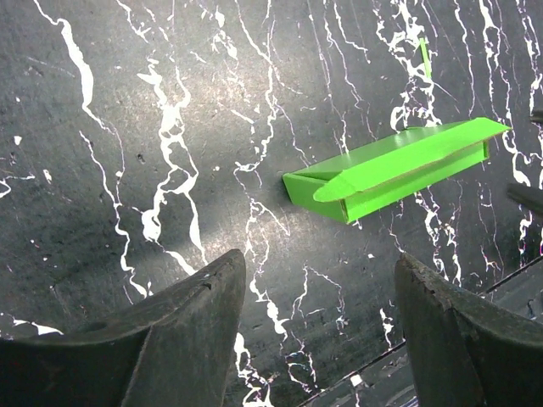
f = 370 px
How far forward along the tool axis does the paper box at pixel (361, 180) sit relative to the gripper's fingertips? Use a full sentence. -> The forward offset of the paper box at pixel (361, 180) from the gripper's fingertips along the tool axis is 5.9 centimeters.
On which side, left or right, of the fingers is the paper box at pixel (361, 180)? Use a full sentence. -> To line up with the paper box at pixel (361, 180), the gripper must shift right.
